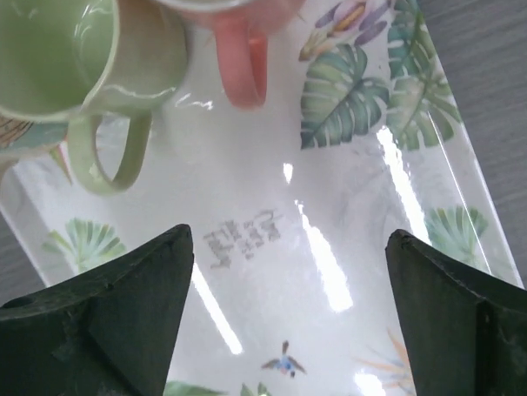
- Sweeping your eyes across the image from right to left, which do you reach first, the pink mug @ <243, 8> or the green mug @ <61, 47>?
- The pink mug
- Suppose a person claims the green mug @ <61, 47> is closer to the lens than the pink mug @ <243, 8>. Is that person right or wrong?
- Wrong
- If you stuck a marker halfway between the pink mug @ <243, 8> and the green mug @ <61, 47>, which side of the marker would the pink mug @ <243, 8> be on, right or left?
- Right
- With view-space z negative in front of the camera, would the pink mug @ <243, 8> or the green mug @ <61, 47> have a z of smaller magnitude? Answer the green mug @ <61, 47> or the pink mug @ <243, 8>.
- The pink mug
